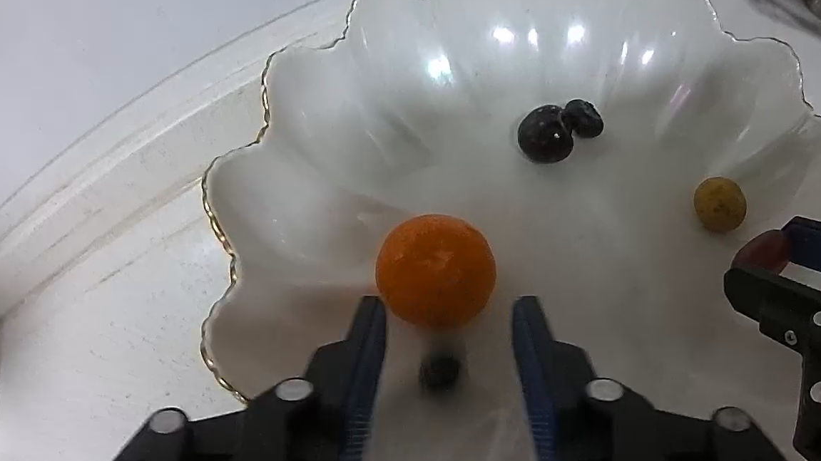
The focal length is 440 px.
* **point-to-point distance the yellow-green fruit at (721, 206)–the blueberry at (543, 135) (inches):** 3.6
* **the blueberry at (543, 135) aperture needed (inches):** 1.0
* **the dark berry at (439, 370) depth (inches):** 6.2
